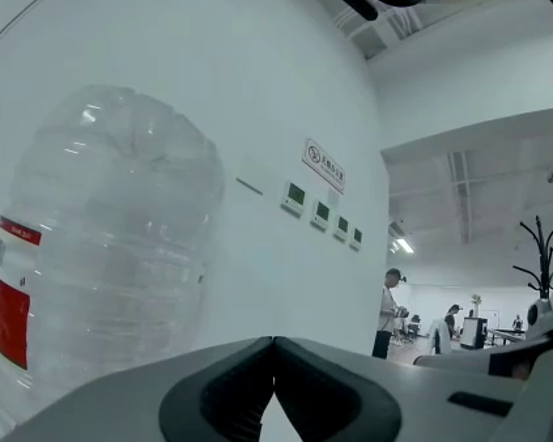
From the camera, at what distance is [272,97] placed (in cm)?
61.5

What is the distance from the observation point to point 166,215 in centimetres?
35.1

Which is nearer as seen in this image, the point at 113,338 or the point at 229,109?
the point at 113,338

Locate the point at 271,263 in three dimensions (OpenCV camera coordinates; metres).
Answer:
(-0.014, 0.112, 0.511)

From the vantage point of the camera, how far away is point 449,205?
3.22 meters

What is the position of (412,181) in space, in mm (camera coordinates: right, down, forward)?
(2357, -739, 3053)

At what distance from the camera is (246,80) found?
1.811 feet

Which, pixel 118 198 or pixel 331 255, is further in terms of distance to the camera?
pixel 331 255

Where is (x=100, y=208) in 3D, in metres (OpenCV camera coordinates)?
(-0.297, -0.029, 0.266)

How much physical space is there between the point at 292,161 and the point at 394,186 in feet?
11.21

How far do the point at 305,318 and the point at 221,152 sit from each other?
1.730 ft

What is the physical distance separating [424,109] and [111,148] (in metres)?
1.56

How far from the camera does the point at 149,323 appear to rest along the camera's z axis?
0.976ft

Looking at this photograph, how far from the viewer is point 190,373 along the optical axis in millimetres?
59

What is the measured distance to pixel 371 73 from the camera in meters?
1.53

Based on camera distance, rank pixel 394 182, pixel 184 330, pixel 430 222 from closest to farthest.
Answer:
1. pixel 184 330
2. pixel 394 182
3. pixel 430 222

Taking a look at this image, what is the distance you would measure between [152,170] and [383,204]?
3.736 feet

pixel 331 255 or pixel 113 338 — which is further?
pixel 331 255

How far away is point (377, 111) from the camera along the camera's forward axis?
133.3 centimetres

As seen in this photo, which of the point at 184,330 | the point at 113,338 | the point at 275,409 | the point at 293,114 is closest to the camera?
the point at 113,338

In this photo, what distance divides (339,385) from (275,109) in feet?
2.31

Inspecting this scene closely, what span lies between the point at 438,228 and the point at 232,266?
5.30 metres

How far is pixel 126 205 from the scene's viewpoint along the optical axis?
0.30 metres
